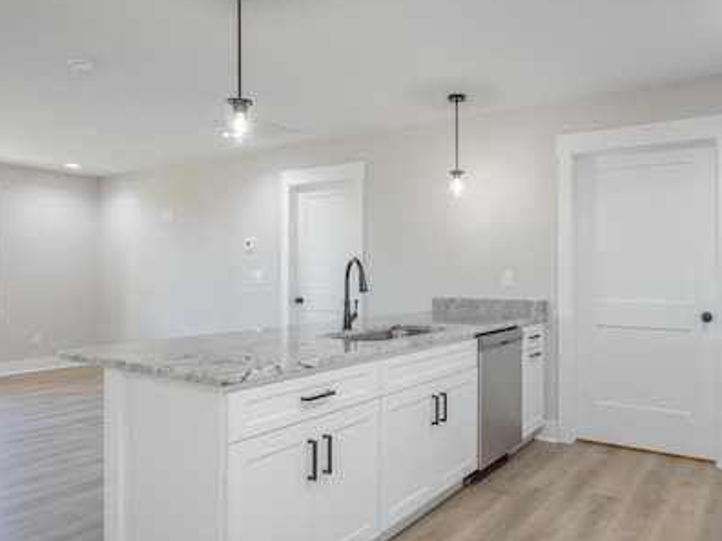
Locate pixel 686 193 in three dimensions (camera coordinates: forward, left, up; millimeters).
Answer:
(3422, -2103, 495)

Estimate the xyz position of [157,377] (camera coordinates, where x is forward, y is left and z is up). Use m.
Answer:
(1.91, 0.64, -0.35)

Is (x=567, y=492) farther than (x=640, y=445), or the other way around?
(x=640, y=445)

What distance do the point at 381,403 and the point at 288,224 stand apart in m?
3.40

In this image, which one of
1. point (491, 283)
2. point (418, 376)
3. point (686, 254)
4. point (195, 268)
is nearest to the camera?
point (418, 376)

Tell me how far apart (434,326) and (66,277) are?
579cm

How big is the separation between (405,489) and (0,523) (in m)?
1.94

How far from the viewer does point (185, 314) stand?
6.59 m

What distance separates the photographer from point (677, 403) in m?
3.42

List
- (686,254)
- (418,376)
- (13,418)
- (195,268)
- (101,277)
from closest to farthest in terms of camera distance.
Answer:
(418,376) < (686,254) < (13,418) < (195,268) < (101,277)

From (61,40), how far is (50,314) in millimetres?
4914

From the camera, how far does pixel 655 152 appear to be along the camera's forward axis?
3.54 m

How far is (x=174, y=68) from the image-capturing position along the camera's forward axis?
3632mm

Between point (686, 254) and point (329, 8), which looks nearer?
point (329, 8)

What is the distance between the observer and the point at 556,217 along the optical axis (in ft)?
12.6

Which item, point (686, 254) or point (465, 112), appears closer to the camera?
point (686, 254)

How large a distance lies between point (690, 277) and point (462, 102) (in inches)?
76.4

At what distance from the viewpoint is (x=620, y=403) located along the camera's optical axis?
365cm

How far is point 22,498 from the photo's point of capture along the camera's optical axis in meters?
3.19

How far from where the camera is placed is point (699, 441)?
10.9 feet

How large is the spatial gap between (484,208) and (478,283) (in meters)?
0.57

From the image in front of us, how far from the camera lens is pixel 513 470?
3.29m

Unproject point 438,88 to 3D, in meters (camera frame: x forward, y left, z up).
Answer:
(3.71, -0.52, 1.19)
